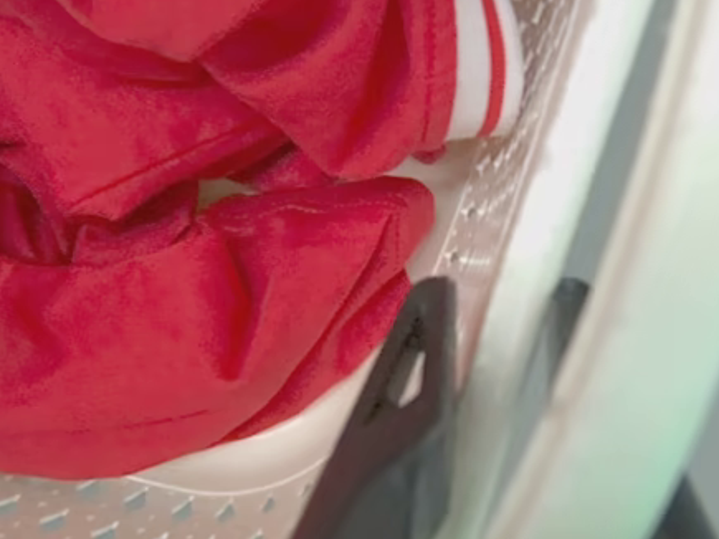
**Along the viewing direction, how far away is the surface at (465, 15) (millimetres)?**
about 174 millimetres

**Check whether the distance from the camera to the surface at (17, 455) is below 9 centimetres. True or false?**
false

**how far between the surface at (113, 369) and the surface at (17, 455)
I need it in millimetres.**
about 34 millimetres

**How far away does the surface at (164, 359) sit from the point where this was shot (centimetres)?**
about 20.7 centimetres

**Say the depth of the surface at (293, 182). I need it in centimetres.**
about 21.6 centimetres

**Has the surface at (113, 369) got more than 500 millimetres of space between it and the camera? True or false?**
false

